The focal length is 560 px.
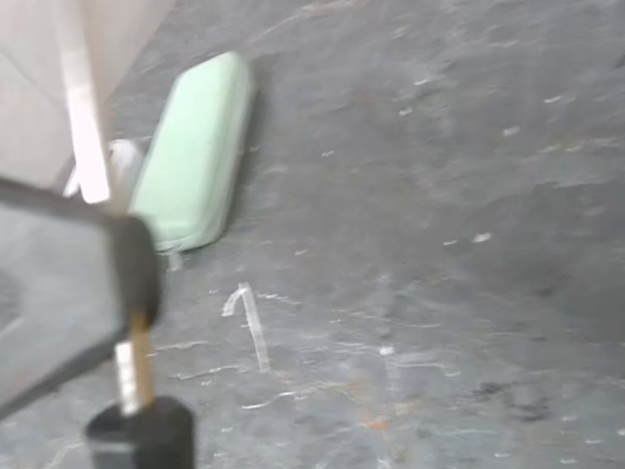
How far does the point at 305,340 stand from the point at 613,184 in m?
0.177

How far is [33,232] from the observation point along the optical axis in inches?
2.54

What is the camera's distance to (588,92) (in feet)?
1.173

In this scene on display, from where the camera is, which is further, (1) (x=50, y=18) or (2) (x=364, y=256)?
(1) (x=50, y=18)

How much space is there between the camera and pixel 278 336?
0.358 metres

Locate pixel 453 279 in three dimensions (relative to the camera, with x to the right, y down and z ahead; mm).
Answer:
(72, 24, 330)

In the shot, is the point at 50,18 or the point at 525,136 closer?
the point at 525,136

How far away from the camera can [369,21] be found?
1.580ft

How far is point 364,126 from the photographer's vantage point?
42.2 cm

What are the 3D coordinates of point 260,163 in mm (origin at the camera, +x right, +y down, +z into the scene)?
(-46, -54, 455)

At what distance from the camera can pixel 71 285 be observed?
0.214ft

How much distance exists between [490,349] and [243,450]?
0.146 m

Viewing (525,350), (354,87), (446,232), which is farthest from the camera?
(354,87)

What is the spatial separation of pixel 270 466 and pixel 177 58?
44.7 centimetres

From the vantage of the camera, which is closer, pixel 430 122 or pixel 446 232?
pixel 446 232

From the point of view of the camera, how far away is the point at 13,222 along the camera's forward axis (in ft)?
0.211

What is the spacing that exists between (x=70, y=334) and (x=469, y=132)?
1.126 feet

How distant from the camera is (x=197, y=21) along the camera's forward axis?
2.070 ft

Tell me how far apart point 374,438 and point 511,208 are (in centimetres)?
14.1

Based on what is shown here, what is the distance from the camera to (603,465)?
25.8cm

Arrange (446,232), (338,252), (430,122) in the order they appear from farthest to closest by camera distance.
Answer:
(430,122), (338,252), (446,232)

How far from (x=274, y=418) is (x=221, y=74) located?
0.897 ft

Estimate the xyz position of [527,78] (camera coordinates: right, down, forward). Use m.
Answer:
(0.124, -0.089, 0.382)
